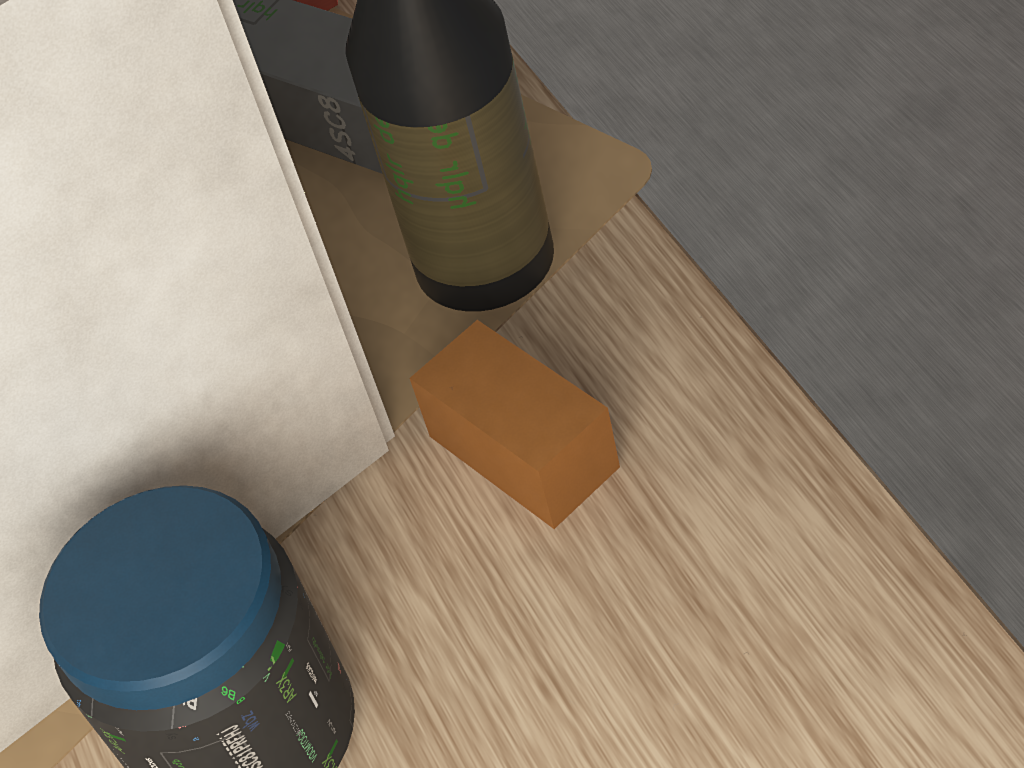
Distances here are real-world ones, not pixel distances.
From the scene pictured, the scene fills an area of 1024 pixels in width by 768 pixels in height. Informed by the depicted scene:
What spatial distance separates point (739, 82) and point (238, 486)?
112.7 centimetres

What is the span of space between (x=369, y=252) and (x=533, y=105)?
4.01 inches

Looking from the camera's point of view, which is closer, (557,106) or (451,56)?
(451,56)

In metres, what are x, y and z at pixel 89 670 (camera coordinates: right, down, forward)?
(-0.118, 0.080, 0.472)

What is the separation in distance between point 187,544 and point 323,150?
279 mm

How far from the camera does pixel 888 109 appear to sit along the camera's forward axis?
1.557 meters

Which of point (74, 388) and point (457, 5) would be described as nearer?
point (74, 388)

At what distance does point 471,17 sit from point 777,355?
0.869 m

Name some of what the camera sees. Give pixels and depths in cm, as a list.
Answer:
- block (516, 423): 57.8 cm

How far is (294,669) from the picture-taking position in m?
0.498

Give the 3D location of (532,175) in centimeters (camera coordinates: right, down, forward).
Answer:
(0.8, -7.8, 63.1)

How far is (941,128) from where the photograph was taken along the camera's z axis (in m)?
1.530

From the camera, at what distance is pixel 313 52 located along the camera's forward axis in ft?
2.339

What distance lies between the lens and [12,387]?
19.25 inches

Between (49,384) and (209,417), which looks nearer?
(49,384)

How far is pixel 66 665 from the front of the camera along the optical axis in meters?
0.475

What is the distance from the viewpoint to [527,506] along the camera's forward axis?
596 mm

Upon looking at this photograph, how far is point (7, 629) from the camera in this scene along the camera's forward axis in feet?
1.777
